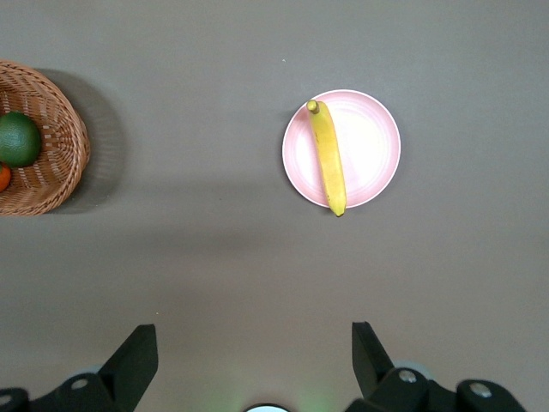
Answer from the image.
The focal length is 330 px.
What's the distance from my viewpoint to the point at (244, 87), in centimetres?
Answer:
56.0 centimetres from the camera.
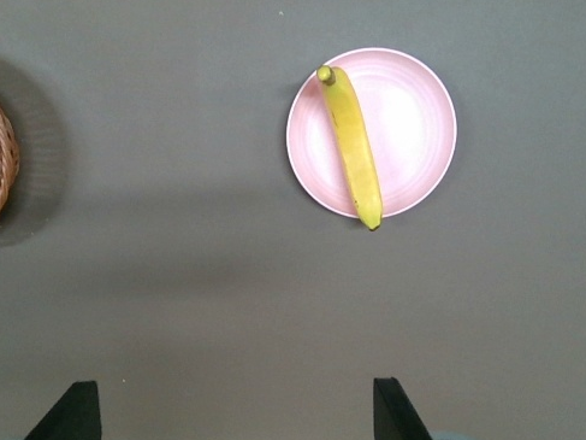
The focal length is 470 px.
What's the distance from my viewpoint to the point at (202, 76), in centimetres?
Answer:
55.6 centimetres from the camera.
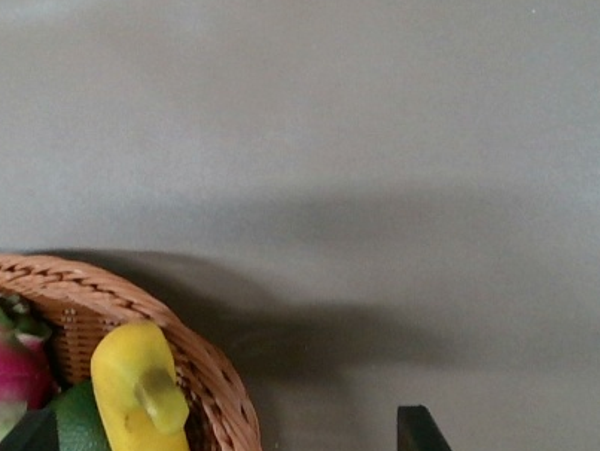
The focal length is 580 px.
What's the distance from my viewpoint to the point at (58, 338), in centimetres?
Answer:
37.8 centimetres from the camera.
